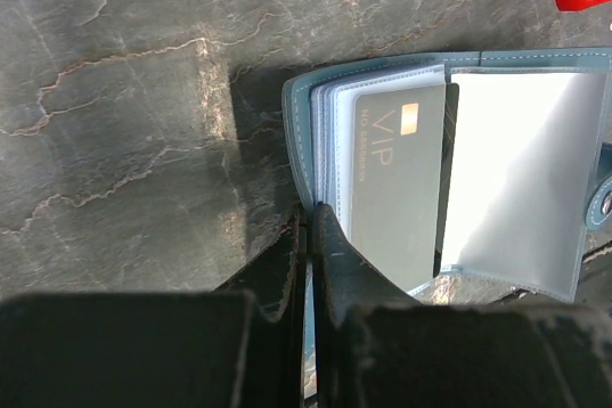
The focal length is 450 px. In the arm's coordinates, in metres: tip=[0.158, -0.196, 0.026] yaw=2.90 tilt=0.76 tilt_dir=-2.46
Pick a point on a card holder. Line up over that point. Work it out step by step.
Card holder: pixel (595, 172)
Where the gripper would land: (284, 200)
Offset right in the image ≈ 0.112 m
Offset up in the image ≈ 0.006 m
Image right, in the arm's axes = (cos(yaw), sin(yaw)) = (cos(2.90), sin(2.90)) = (-0.971, 0.239)
Image up, in the arm's axes = (-sin(yaw), cos(yaw)) = (-0.239, -0.971)
Move = offset right * image right + offset up * image up = 0.112 * (-0.971, 0.239) + 0.006 * (-0.239, -0.971) = (-0.110, 0.021) m
Goal = tip + move = (0.158, -0.196) + (-0.110, 0.021) = (0.048, -0.175) m
Distance to move = sqrt((-0.110)^2 + 0.021^2) = 0.112 m
Lined up before the move (within 0.02 m)? 0.112 >= 0.02, so no
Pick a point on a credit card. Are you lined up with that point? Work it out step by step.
Credit card: pixel (402, 138)
Where the gripper would land: (284, 200)
Offset right in the image ≈ 0.035 m
Offset up in the image ≈ 0.023 m
Image right, in the arm's axes = (cos(yaw), sin(yaw)) = (cos(2.90), sin(2.90)) = (-0.971, 0.239)
Image up, in the arm's axes = (-sin(yaw), cos(yaw)) = (-0.239, -0.971)
Move = offset right * image right + offset up * image up = 0.035 * (-0.971, 0.239) + 0.023 * (-0.239, -0.971) = (-0.039, -0.014) m
Goal = tip + move = (0.158, -0.196) + (-0.039, -0.014) = (0.119, -0.210) m
Distance to move = sqrt((-0.039)^2 + (-0.014)^2) = 0.041 m
Lined up (within 0.02 m)? 0.041 >= 0.02, so no
